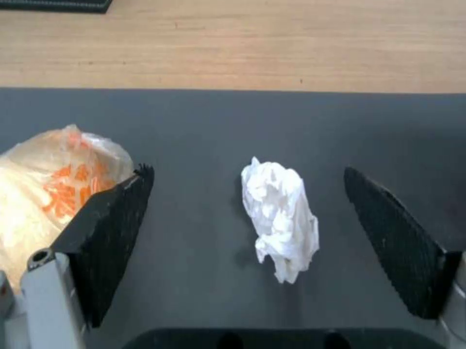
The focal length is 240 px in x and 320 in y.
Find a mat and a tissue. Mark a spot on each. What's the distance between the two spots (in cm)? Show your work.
Mat: pixel (204, 125), depth: about 22.5 cm
Tissue: pixel (280, 218), depth: about 13.8 cm
Gap in the image plane: about 7.8 cm
Depth gap = 22.5 - 13.8 = 8.7 cm
Distance = sqrt(gap in the image plane^2 + depth gap^2) = sqrt(7.8^2 + 8.7^2) = 11.7 cm
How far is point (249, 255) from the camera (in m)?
0.164
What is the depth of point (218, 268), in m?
0.158
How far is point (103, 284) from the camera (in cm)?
7.9
